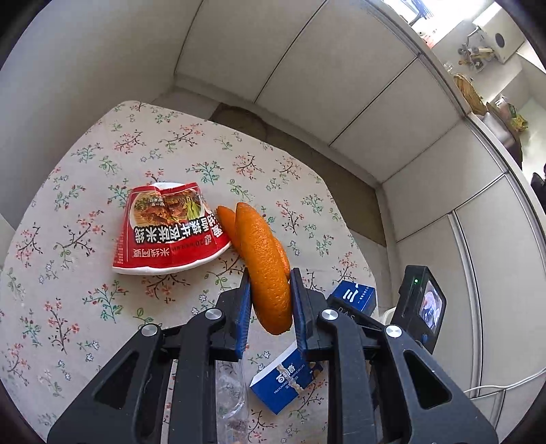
The orange peel @ 264,266 is at a depth of 4.3 inches.
Between pixel 299,316 and pixel 396,100, the more distant from the lens is pixel 396,100.
Pixel 174,68 sits 25.1 inches from the camera.
The distance between the lens and pixel 149,160 is 9.9 inches.
The actual distance between the orange peel @ 264,266 and pixel 396,100 is close to 36.3 inches.
Of pixel 230,401 and pixel 287,171, the lower depth value goes to pixel 230,401.
